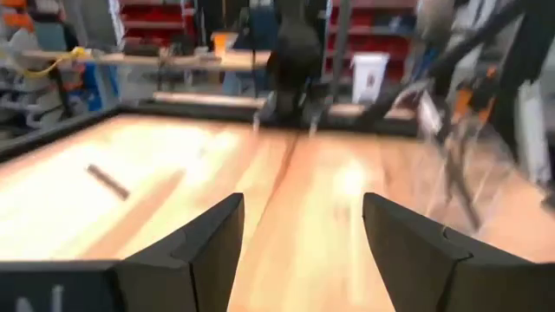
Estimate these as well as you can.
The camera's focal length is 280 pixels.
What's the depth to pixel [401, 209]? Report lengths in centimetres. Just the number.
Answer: 8.8
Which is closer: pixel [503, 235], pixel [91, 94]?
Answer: pixel [503, 235]
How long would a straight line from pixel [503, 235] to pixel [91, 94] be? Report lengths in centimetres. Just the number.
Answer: 335.4
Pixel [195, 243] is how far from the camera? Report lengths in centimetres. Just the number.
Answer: 6.6
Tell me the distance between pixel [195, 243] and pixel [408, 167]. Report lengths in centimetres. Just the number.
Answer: 38.9
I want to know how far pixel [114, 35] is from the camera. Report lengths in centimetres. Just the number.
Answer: 429.2
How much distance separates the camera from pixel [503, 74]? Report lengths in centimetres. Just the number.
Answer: 42.6
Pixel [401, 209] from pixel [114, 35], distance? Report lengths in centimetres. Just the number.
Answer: 529.7
